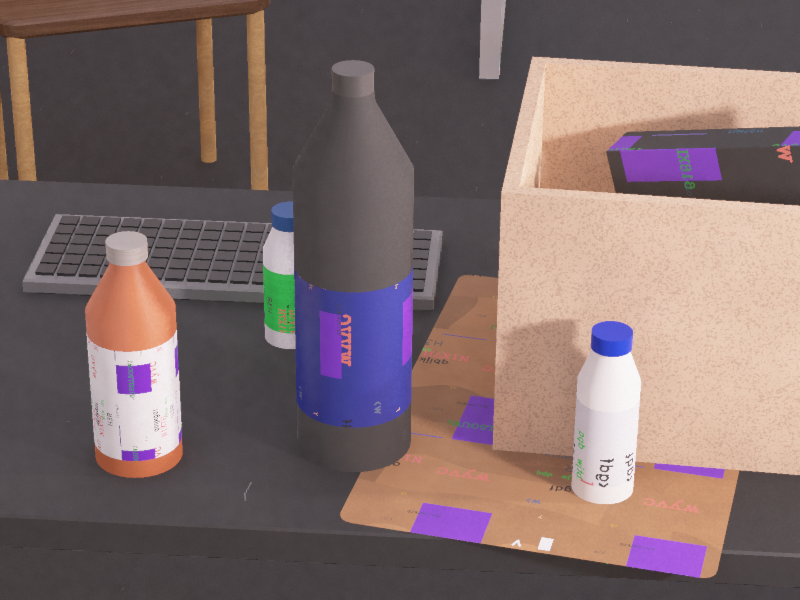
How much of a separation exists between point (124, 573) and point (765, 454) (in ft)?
4.45

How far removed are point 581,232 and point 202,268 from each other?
442mm

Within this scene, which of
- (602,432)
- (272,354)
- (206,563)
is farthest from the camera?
(206,563)

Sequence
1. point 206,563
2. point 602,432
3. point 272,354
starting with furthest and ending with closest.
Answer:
point 206,563
point 272,354
point 602,432

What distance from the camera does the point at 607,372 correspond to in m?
1.53

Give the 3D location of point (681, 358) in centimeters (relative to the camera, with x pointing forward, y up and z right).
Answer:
(157.9, -4.3, 20.9)

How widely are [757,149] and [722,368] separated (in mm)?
181

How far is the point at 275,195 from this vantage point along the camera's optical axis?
79.86 inches

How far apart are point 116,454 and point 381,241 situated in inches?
10.41

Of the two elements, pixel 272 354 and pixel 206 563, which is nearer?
pixel 272 354

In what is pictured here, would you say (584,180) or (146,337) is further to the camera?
(584,180)

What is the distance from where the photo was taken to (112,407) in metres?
1.58

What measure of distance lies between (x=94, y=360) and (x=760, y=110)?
584 mm

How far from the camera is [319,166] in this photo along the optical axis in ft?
4.94

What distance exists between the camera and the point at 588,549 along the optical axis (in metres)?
1.53

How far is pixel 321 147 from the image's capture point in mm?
1507

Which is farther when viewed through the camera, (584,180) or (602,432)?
(584,180)

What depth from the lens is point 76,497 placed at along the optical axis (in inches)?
62.16

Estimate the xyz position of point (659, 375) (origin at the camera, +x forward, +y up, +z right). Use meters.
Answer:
(1.588, -0.056, 0.194)

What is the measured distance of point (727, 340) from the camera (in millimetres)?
1566

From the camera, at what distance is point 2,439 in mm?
1648

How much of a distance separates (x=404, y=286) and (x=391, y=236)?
0.05 metres

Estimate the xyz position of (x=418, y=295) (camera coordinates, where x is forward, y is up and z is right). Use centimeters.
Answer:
(182.7, 0.4, 1.6)
